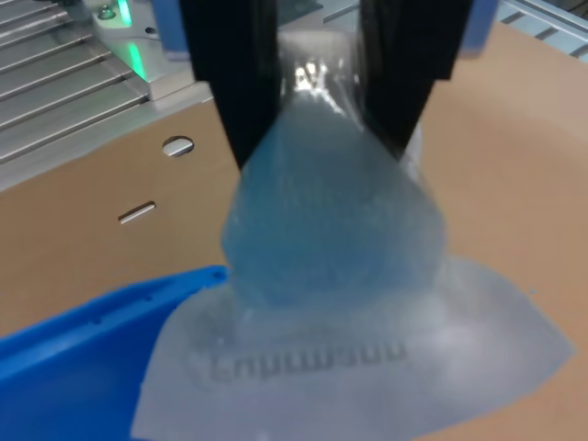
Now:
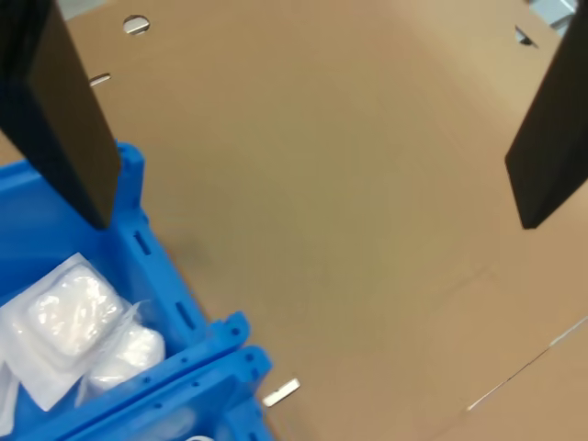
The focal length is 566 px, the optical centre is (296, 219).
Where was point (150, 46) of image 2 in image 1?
[197, 168]
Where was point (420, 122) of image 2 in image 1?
[544, 217]
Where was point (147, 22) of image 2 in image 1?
[190, 143]
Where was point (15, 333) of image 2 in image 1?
out of view
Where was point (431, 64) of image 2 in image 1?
[532, 152]
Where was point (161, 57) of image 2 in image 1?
[212, 179]
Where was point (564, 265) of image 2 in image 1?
out of view
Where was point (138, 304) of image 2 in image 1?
out of view
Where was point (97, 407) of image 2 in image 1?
out of view
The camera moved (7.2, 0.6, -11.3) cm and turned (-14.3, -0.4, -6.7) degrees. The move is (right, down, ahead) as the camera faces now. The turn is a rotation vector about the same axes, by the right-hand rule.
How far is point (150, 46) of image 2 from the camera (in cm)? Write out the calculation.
Same point in image 1: (197, 168)
Lens distortion: small
Corrected for the turn = (197, 168) rotated by (14.3, 0.4, 6.7) degrees = (211, 8)
Shift in x = 211 - 150 = 61 px
Pixels from centre = 211 - 296 = -85 px
Depth = (focal length * move right - pixels from centre * move ahead) / shift = (566 * 7.2 - (-85) * (-11.3)) / 61 = (4075.2 - 960.5) / 61 = 3114.7 / 61 = 51.1 cm
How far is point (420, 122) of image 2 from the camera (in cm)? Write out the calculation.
Same point in image 1: (544, 217)
Lens distortion: small
Corrected for the turn = (544, 217) rotated by (14.3, 0.4, 6.7) degrees = (562, 103)
Shift in x = 562 - 420 = 142 px
Pixels from centre = 562 - 296 = 266 px
Depth = (focal length * move right - pixels from centre * move ahead) / shift = (566 * 7.2 - 266 * (-11.3)) / 142 = (4075.2 - (-3005.8)) / 142 = 7081 / 142 = 49.9 cm
